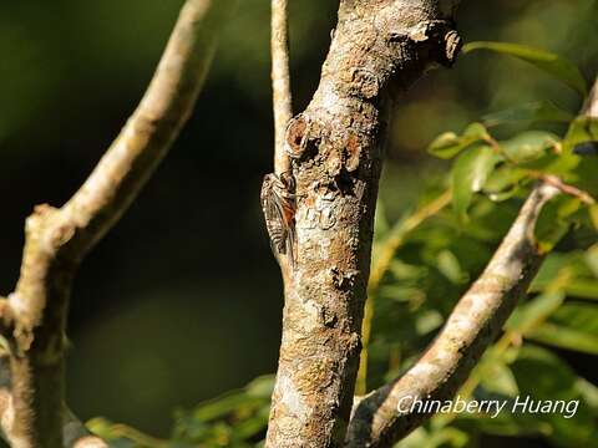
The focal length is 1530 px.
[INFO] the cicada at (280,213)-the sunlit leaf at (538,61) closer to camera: the cicada
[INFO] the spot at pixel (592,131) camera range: 586 millimetres
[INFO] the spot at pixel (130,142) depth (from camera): 528 millimetres
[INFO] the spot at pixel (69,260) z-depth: 521 millimetres
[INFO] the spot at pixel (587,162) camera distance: 597 millimetres
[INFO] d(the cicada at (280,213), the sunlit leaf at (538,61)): 146 millimetres
